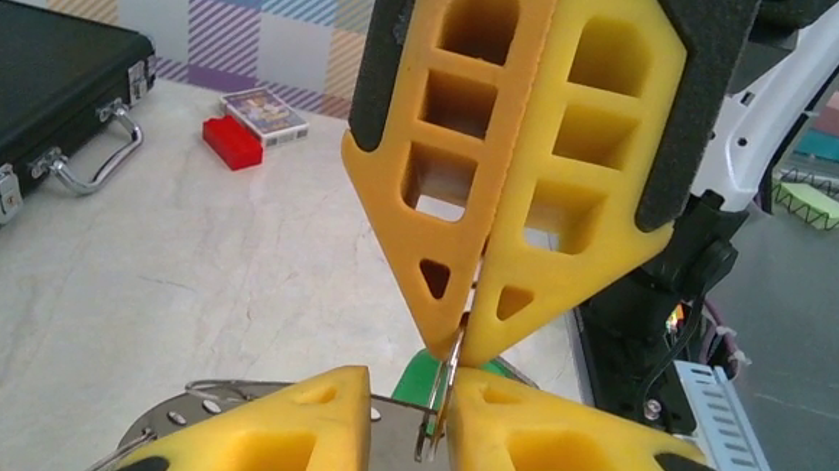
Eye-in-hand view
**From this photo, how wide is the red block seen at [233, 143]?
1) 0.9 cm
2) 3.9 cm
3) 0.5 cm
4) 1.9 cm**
2

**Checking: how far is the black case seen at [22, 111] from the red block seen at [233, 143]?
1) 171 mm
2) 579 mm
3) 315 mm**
1

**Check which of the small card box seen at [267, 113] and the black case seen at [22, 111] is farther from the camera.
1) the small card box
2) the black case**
1

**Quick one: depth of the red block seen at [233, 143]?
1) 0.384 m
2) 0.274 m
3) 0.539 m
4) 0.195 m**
3

